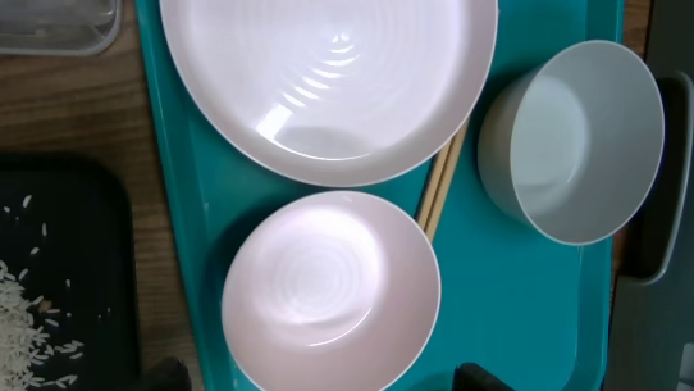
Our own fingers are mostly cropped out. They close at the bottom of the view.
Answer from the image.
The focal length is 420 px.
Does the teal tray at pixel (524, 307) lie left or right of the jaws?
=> right
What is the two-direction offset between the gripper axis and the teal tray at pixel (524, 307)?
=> right 15.3 cm and down 11.7 cm
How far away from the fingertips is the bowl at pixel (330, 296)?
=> ~16.4 cm
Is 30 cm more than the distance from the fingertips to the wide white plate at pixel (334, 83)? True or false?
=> true
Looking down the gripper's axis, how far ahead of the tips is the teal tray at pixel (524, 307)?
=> ~18.6 cm
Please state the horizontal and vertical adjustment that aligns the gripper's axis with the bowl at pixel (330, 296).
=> right 0.5 cm and down 7.8 cm
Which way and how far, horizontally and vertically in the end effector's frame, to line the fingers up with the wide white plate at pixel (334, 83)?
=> right 0.7 cm and up 4.3 cm
